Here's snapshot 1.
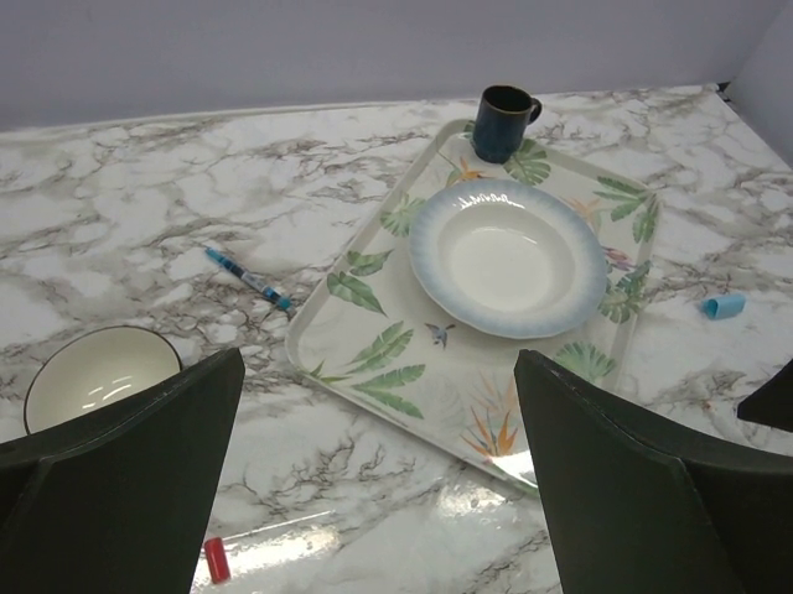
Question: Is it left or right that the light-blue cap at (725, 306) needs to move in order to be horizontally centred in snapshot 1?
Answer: left

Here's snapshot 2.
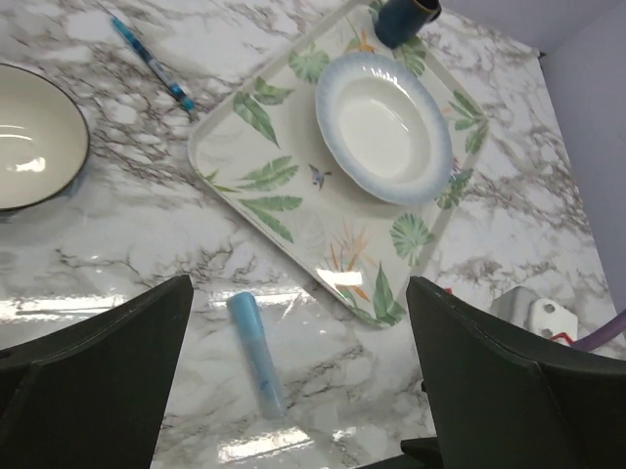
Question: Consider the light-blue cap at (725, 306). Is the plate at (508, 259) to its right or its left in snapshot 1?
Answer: left

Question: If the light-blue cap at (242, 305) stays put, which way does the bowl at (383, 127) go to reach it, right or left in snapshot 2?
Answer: left

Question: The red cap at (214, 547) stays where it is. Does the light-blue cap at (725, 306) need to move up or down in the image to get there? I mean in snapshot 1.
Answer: down

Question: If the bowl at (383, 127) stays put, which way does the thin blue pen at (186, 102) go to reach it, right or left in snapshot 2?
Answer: right

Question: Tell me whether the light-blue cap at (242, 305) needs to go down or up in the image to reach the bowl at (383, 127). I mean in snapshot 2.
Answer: up

